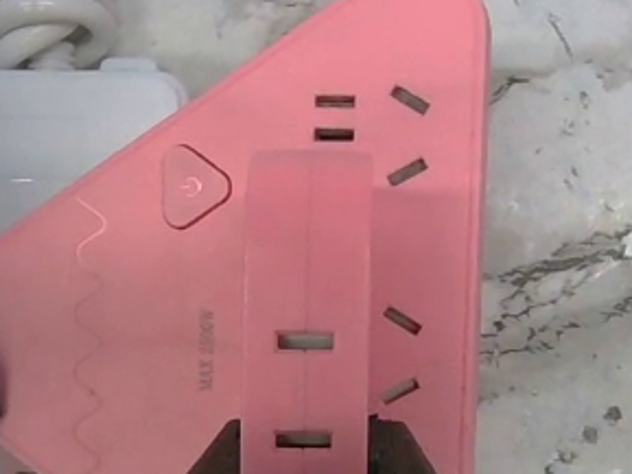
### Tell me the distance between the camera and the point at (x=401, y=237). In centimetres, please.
16.2 cm.

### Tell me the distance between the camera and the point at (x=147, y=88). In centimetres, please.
20.3 cm.

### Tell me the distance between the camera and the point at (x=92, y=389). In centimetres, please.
16.9 cm.

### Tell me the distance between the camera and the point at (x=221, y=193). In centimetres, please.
16.7 cm.

